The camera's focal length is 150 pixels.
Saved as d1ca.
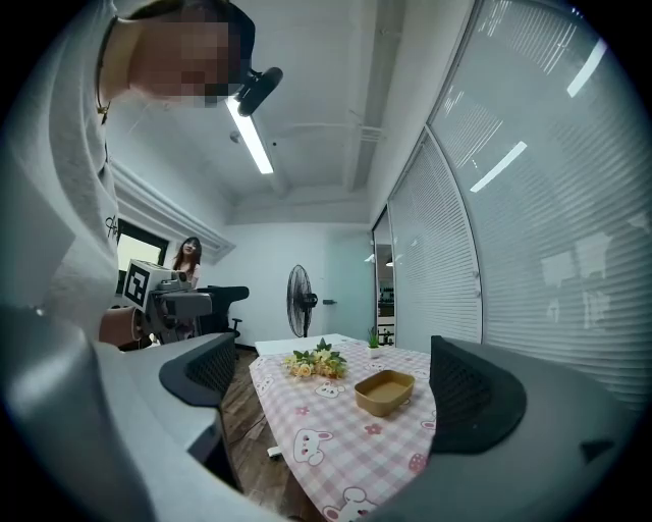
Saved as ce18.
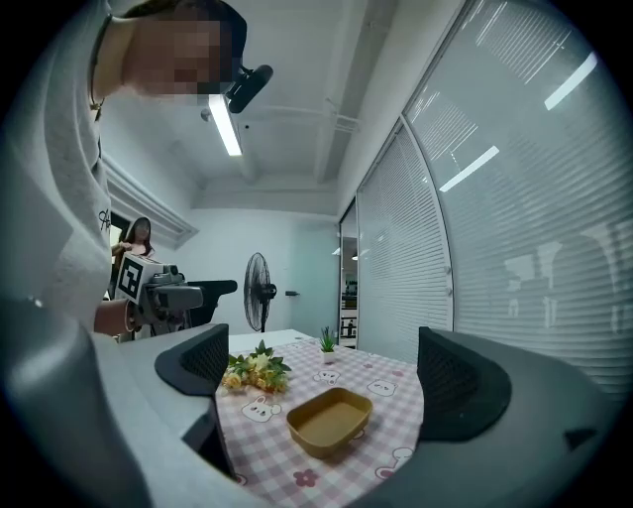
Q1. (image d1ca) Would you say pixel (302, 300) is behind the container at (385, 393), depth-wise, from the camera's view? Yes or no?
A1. yes

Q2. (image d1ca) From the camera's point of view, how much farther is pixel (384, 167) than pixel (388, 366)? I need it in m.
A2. That's about 1.44 meters.

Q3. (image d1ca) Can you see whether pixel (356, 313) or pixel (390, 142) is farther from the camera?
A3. It's pixel (356, 313).

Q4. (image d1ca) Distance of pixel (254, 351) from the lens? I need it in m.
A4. Roughly 2.48 meters from the viewpoint.

